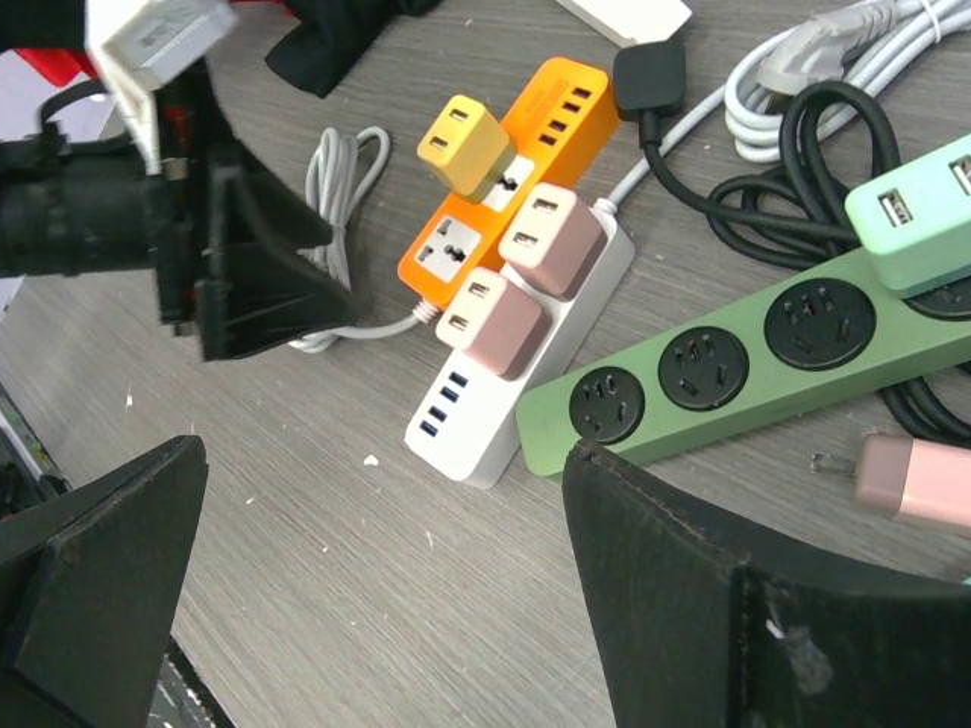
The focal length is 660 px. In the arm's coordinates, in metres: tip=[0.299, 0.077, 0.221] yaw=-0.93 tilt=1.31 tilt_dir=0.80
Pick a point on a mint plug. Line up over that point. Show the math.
Mint plug: at (949, 205)
Spot straight below the gripper: (618, 550)
Error right in the picture ≈ 0.133 m
Error up in the picture ≈ 0.075 m
Picture right, in the arm's axes = (cos(yaw), sin(yaw)) = (cos(-0.93), sin(-0.93)) = (0.598, -0.802)
Picture up, in the arm's axes = (-sin(yaw), cos(yaw)) = (0.802, 0.598)
Move = error right × picture right + error up × picture up = 0.133 × (0.598, -0.802) + 0.075 × (0.802, 0.598) = (0.140, -0.062) m
Target = tip + move = (0.299, 0.077) + (0.140, -0.062) = (0.439, 0.015) m
Distance to move = √(0.140² + (-0.062)²) = 0.153 m
Lined up before moving (within 0.02 m)? 0.153 ≥ 0.02, so no
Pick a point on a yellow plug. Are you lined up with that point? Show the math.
Yellow plug: at (465, 144)
Spot straight below the gripper: (618, 550)
Error right in the picture ≈ -0.033 m
Error up in the picture ≈ 0.202 m
Picture right, in the arm's axes = (cos(yaw), sin(yaw)) = (cos(-0.93), sin(-0.93)) = (0.598, -0.802)
Picture up, in the arm's axes = (-sin(yaw), cos(yaw)) = (0.802, 0.598)
Move = error right × picture right + error up × picture up = -0.033 × (0.598, -0.802) + 0.202 × (0.802, 0.598) = (0.142, 0.147) m
Target = tip + move = (0.299, 0.077) + (0.142, 0.147) = (0.441, 0.224) m
Distance to move = √(0.142² + 0.147²) = 0.204 m
Lined up (within 0.02 m)? 0.204 ≥ 0.02, so no
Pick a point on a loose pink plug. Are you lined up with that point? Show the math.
Loose pink plug: at (949, 483)
Spot straight below the gripper: (618, 550)
Error right in the picture ≈ 0.123 m
Error up in the picture ≈ 0.008 m
Picture right, in the arm's axes = (cos(yaw), sin(yaw)) = (cos(-0.93), sin(-0.93)) = (0.598, -0.802)
Picture up, in the arm's axes = (-sin(yaw), cos(yaw)) = (0.802, 0.598)
Move = error right × picture right + error up × picture up = 0.123 × (0.598, -0.802) + 0.008 × (0.802, 0.598) = (0.080, -0.094) m
Target = tip + move = (0.299, 0.077) + (0.080, -0.094) = (0.379, -0.017) m
Distance to move = √(0.080² + (-0.094)²) = 0.123 m
Lined up (within 0.02 m)? 0.123 ≥ 0.02, so no
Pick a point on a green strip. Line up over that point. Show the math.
Green strip: at (729, 372)
Spot straight below the gripper: (618, 550)
Error right in the picture ≈ 0.065 m
Error up in the picture ≈ 0.059 m
Picture right, in the arm's axes = (cos(yaw), sin(yaw)) = (cos(-0.93), sin(-0.93)) = (0.598, -0.802)
Picture up, in the arm's axes = (-sin(yaw), cos(yaw)) = (0.802, 0.598)
Move = error right × picture right + error up × picture up = 0.065 × (0.598, -0.802) + 0.059 × (0.802, 0.598) = (0.086, -0.017) m
Target = tip + move = (0.299, 0.077) + (0.086, -0.017) = (0.385, 0.060) m
Distance to move = √(0.086² + (-0.017)²) = 0.088 m
Lined up before moving (within 0.02 m)? 0.088 ≥ 0.02, so no
